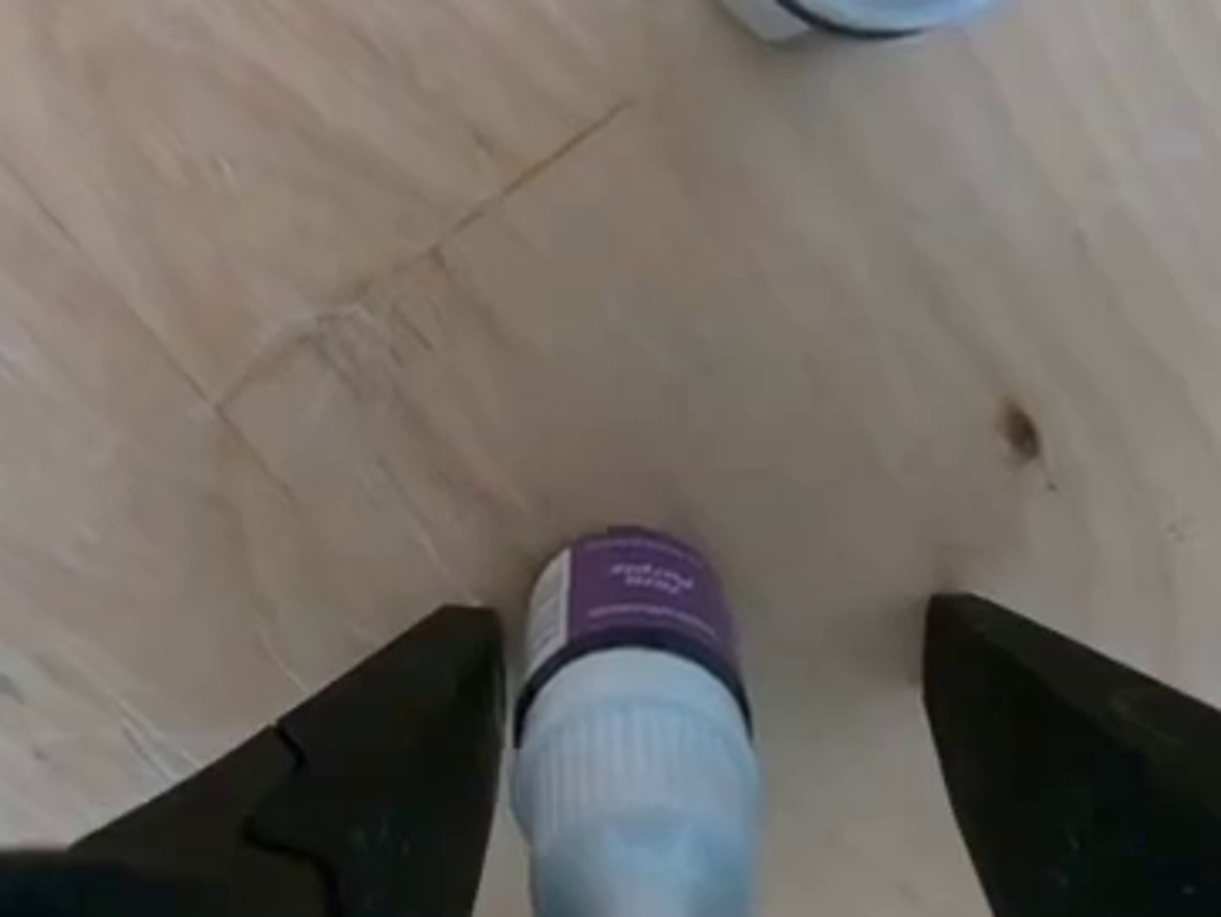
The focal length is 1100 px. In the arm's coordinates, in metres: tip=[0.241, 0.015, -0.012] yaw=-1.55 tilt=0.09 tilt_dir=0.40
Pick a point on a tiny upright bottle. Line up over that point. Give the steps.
Tiny upright bottle: pixel (625, 743)
Where the gripper would land: (714, 628)
Gap right in the picture ≈ -0.008 m
Gap up in the picture ≈ 0.003 m
Picture right, in the arm's axes = (cos(yaw), sin(yaw)) = (cos(-1.55), sin(-1.55)) = (0.021, -1.000)
Picture up, in the arm's axes = (-sin(yaw), cos(yaw)) = (1.000, 0.021)
Move = gap right · picture right + gap up · picture up = -0.008 · (0.021, -1.000) + 0.003 · (1.000, 0.021) = (0.003, 0.008) m
Target = tip + move = (0.241, 0.015) + (0.003, 0.008) = (0.244, 0.023) m
Length of the move = √(0.003² + 0.008²) = 0.009 m
Lined up before moving (within 0.02 m)? 0.009 < 0.02, so yes
